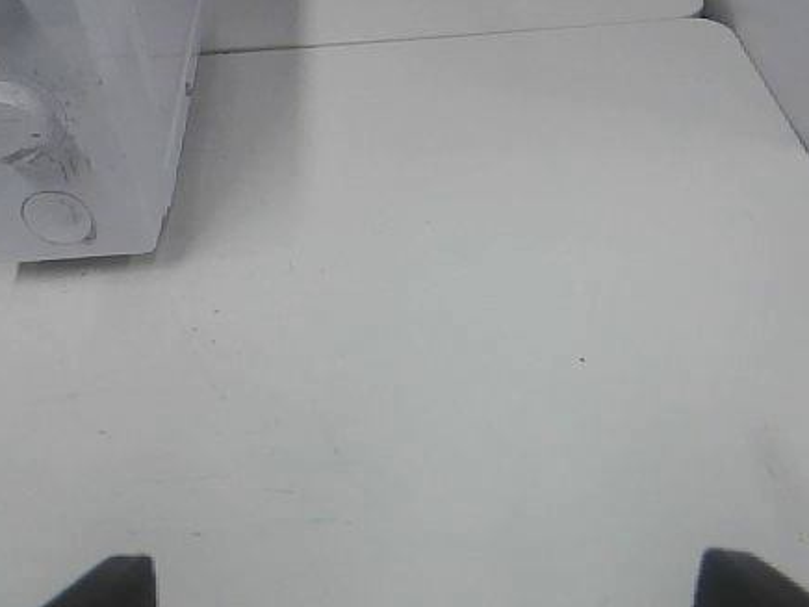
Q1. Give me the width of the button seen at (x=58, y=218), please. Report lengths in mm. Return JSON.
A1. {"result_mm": 36}

